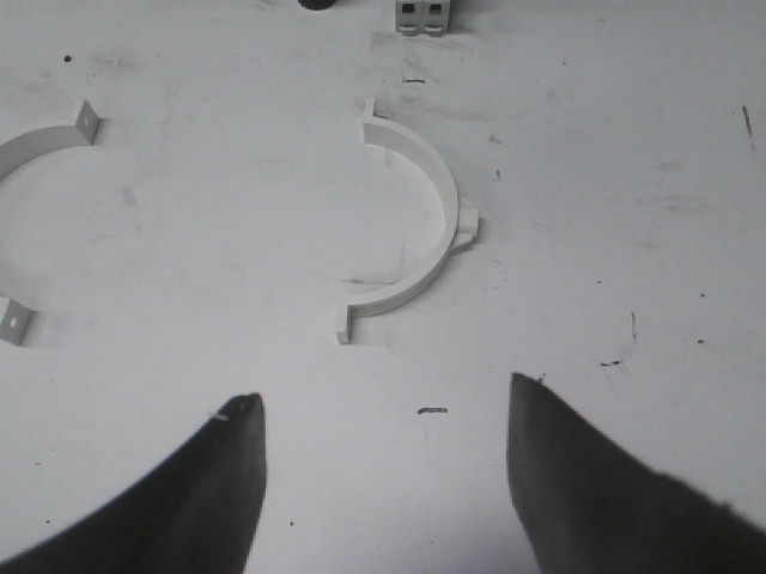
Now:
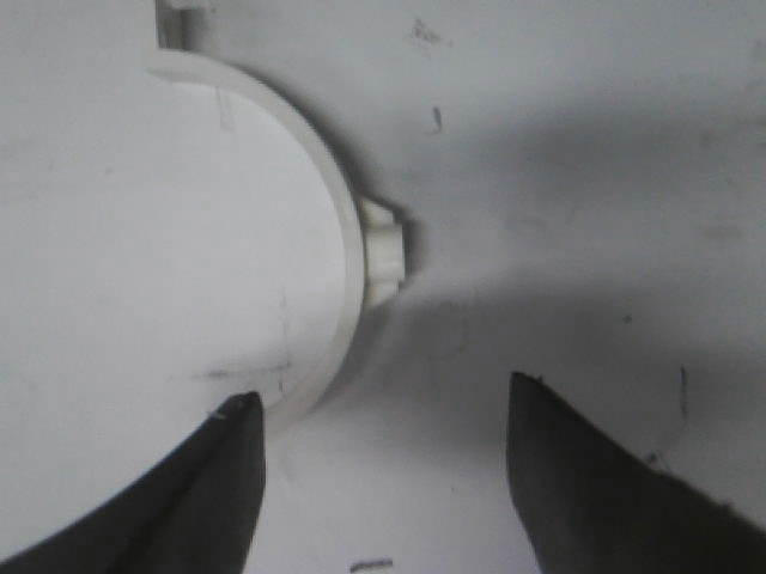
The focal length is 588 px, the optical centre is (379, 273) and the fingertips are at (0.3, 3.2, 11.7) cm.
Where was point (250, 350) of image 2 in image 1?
[377, 271]
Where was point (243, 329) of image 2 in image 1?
[376, 259]
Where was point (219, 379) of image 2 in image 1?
[356, 284]
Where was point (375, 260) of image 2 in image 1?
[462, 220]
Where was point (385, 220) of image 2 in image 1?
[469, 208]
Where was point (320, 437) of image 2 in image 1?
[411, 323]
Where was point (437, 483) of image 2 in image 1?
[481, 362]
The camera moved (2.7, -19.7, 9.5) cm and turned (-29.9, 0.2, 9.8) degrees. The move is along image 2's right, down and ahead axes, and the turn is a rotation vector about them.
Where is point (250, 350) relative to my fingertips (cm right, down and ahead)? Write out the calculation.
In image 1: (377, 271)
Lens distortion: small
Without the rotation = (377, 271) rotated by (29.9, -0.2, -9.8) degrees = (345, -65)
Shift in y = -65 - 350 = -415 px
Pixels from centre = -65 - 273 = -338 px
Depth = (focal length * move down - pixels from centre * move ahead) / shift = (588 * (-19.7) - (-338) * 9.5) / (-415) = (-11583.6 - (-3211)) / (-415) = -8372.6 / (-415) = 20.2 cm
Right of the camera = (x - centre x) * depth / focal length = (250 - 379) * 20.2 / 588 = -4.4 cm
Down from the camera = (y - centre y) * depth / focal length = (350 - 273) * 20.2 / 588 = 2.6 cm
From the fingertips = (right, down, depth) - fingertips = (-4.4, 2.6, 20.2) - (0.3, 3.2, 11.7) = (-4.7, -0.6, 8.5) cm
Between the fingers? no
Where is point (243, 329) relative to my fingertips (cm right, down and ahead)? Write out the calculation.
In image 1: (376, 259)
Lens distortion: small
Without the rotation = (376, 259) rotated by (29.9, -0.2, -9.8) degrees = (341, -81)
Shift in y = -81 - 329 = -410 px
Pixels from centre = -81 - 273 = -354 px
Depth = (focal length * move down - pixels from centre * move ahead) / shift = (588 * (-19.7) - (-354) * 9.5) / (-410) = (-11583.6 - (-3363)) / (-410) = -8220.6 / (-410) = 20.1 cm
Right of the camera = (x - centre x) * depth / focal length = (243 - 379) * 20.1 / 588 = -4.6 cm
Down from the camera = (y - centre y) * depth / focal length = (329 - 273) * 20.1 / 588 = 1.9 cm
From the fingertips = (right, down, depth) - fingertips = (-4.6, 1.9, 20.1) - (0.3, 3.2, 11.7) = (-4.9, -1.3, 8.4) cm
Between the fingers? no
